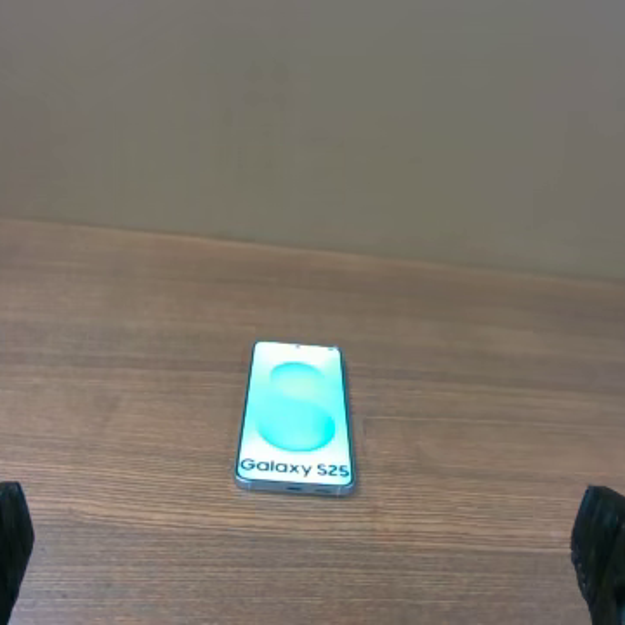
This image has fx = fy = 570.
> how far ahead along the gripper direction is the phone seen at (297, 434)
21.2 centimetres
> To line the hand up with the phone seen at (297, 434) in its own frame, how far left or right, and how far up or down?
0.9 centimetres to the left, 15.1 centimetres down
